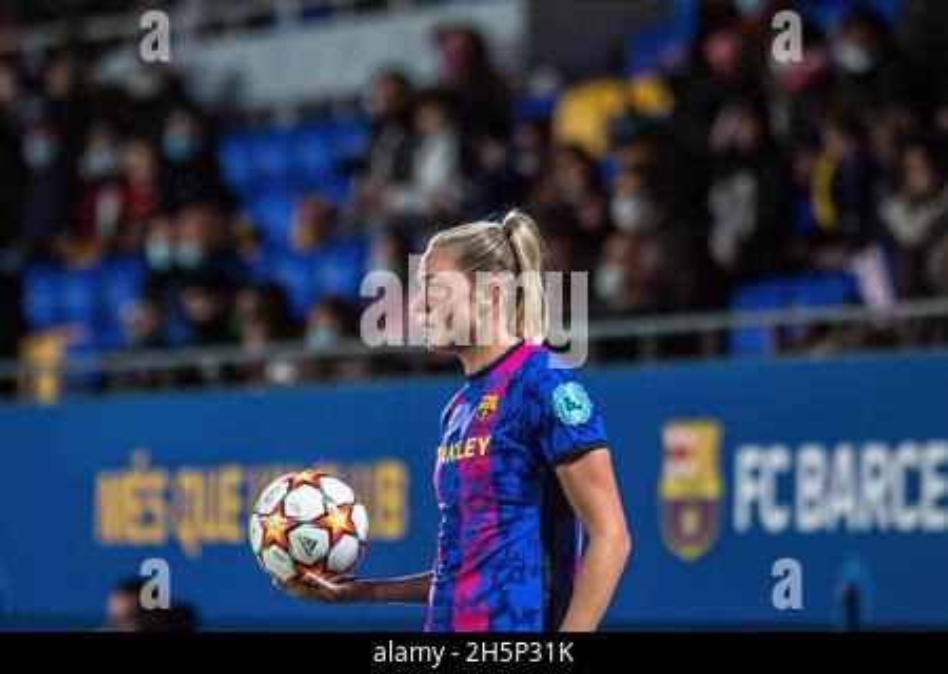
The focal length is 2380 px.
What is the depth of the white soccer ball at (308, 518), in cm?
607.4
